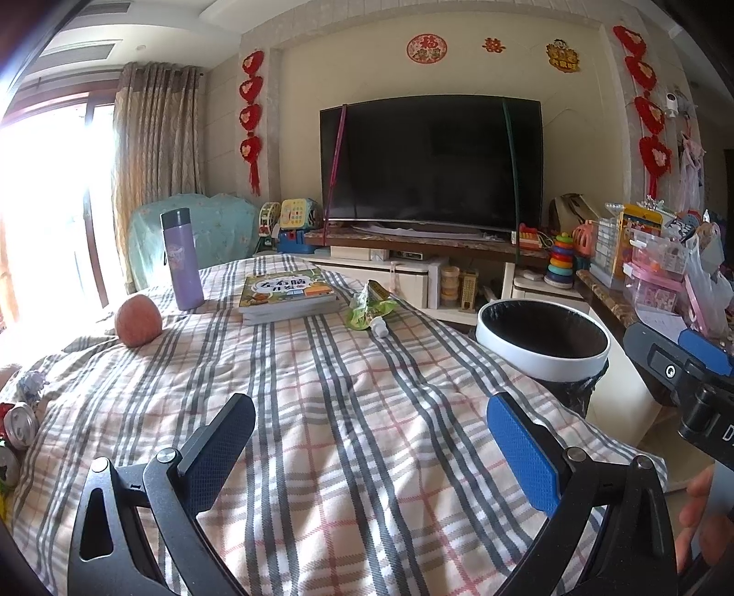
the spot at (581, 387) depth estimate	10.0 inches
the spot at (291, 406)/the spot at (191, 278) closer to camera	The spot at (291, 406)
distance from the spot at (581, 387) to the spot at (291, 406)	12.5 inches
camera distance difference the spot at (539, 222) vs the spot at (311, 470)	37.5 inches
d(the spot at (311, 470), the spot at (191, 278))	17.9 inches
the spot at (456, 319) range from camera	52.1 inches
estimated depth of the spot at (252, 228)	68.8 inches
